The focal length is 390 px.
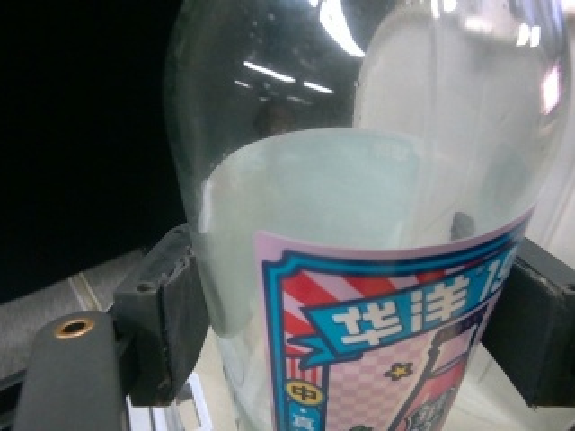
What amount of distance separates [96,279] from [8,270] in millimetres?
303

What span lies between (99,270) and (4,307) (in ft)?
1.30

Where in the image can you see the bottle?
(371, 225)

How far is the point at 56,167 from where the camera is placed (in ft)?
3.45

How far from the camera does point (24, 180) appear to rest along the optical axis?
1039mm

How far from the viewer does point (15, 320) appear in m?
1.47

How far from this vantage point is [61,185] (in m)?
1.10

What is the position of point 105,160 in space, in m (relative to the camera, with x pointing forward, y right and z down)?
(1.097, -0.505, -0.152)

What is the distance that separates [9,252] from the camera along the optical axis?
3.871ft

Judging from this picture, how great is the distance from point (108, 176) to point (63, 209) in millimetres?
166

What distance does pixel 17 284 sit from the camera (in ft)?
4.18

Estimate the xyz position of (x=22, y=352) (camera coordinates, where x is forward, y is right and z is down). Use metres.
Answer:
(1.367, -0.914, 0.476)

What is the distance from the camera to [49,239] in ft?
3.95

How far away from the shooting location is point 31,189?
106.3cm
